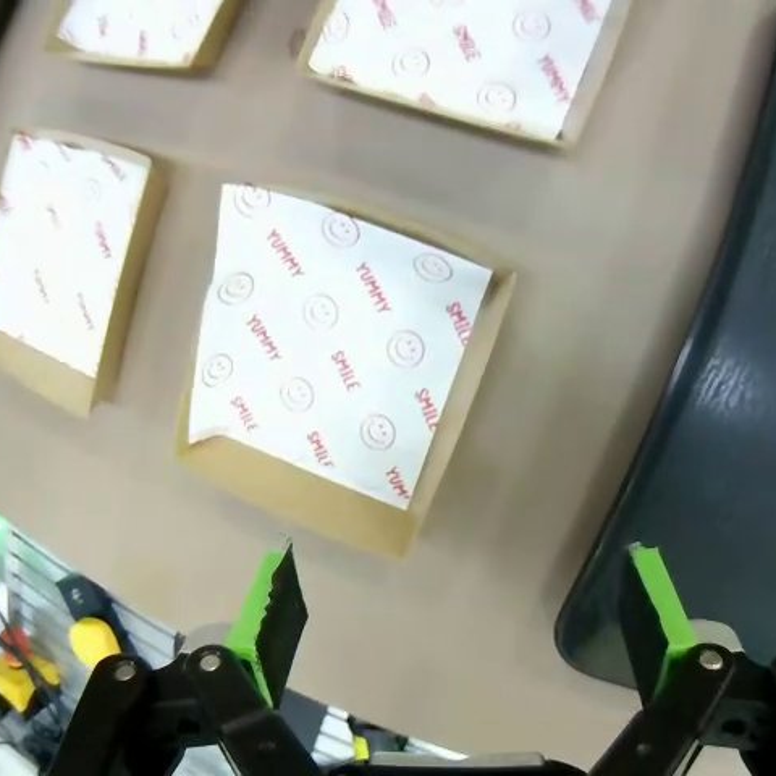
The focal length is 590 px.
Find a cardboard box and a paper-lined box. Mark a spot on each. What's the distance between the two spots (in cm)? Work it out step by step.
Cardboard box: pixel (68, 201), depth: about 28.6 cm
Paper-lined box: pixel (353, 322), depth: about 27.6 cm
Difference across the image: about 20.1 cm
Depth difference = 28.6 - 27.6 = 1.0 cm
Total distance = sqrt(difference across the image^2 + depth difference^2) = sqrt(20.1^2 + 1.0^2) = 20.1 cm
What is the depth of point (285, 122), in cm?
26.3
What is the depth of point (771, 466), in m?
0.254
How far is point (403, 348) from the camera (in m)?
0.276
